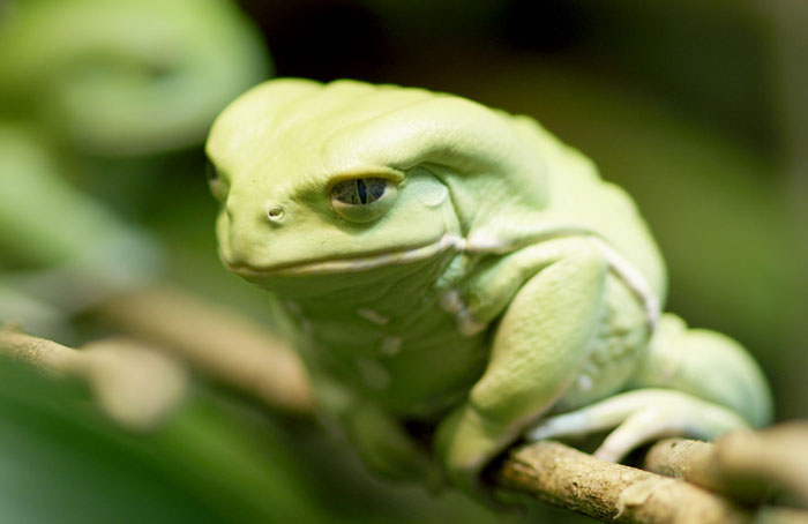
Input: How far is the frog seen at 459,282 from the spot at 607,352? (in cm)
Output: 1.8 centimeters
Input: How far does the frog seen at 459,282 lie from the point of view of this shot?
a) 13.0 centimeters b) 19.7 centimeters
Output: a
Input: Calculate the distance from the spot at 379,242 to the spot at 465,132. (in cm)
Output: 1.4 centimeters
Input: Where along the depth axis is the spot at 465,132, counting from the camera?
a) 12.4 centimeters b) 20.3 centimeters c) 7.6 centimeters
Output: a
